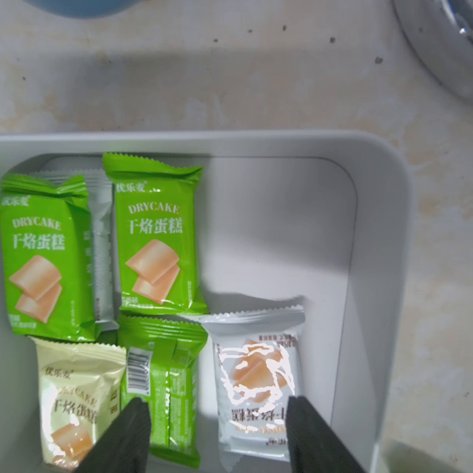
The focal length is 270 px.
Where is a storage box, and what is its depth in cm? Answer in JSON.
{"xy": [304, 201], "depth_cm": 13.8}
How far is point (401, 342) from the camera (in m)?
0.142
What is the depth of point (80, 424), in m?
0.145
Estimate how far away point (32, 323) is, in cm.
13.9
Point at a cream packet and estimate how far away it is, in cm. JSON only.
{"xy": [81, 370], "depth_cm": 14.2}
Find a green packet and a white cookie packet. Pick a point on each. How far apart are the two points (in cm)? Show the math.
Green packet: pixel (155, 188), depth ≈ 12.8 cm
White cookie packet: pixel (254, 339), depth ≈ 14.1 cm
Difference across the image ≈ 8.8 cm
Depth difference = 14.1 - 12.8 = 1.3 cm
Total distance = sqrt(difference across the image^2 + depth difference^2) = sqrt(8.8^2 + 1.3^2) = 8.9 cm
